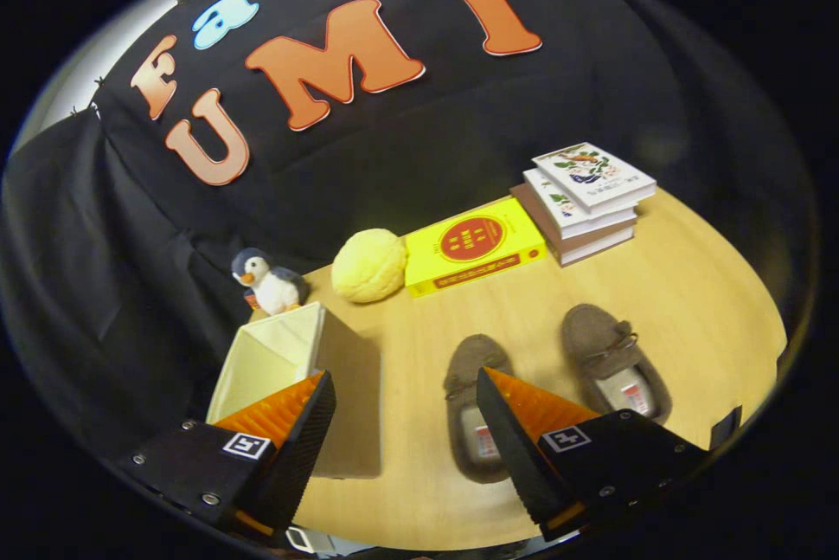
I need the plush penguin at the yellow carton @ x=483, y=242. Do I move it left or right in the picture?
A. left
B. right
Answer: B
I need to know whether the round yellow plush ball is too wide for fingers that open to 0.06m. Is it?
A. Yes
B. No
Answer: A
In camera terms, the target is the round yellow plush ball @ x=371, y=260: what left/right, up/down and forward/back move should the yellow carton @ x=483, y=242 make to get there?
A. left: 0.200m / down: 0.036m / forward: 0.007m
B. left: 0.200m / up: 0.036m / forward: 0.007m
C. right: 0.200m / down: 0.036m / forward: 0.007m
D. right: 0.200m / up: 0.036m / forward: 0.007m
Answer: A
